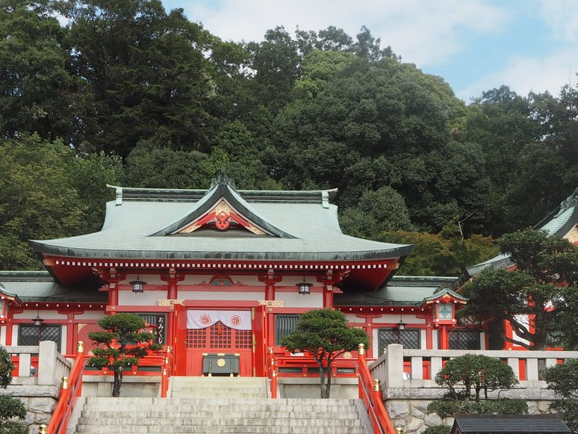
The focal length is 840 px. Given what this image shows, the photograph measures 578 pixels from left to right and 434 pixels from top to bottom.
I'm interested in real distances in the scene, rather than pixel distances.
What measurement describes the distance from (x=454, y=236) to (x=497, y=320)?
22501 millimetres

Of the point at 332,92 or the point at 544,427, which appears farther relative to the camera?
the point at 332,92

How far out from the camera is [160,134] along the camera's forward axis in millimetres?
46972

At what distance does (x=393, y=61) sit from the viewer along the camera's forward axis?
60.7 m

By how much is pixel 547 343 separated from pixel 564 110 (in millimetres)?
22544

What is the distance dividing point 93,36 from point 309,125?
13.8 meters

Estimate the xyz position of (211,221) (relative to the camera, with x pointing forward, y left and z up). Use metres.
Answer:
(24.49, 2.26, -0.14)

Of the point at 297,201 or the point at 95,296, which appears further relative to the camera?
the point at 297,201

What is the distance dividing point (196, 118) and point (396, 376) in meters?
34.7

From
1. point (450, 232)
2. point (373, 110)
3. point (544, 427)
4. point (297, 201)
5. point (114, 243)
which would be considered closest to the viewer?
point (544, 427)

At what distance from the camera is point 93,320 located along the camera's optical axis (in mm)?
24850

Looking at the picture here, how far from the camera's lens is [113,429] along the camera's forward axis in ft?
50.7

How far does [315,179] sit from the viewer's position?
4594 cm

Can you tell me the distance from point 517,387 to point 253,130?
35603mm

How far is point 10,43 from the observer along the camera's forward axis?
1834 inches

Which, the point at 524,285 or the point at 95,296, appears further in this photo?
the point at 95,296

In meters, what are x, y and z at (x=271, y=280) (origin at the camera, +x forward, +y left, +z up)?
(23.88, 0.50, -1.82)

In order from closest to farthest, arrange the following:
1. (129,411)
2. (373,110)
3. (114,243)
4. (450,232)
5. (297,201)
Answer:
(129,411) < (114,243) < (297,201) < (450,232) < (373,110)

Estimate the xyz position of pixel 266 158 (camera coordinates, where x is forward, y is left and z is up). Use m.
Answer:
(47.25, 1.25, 3.19)

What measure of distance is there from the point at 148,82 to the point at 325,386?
32.6m

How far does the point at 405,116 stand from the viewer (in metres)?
47.3

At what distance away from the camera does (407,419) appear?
15.7 meters

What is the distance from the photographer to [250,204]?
98.0ft
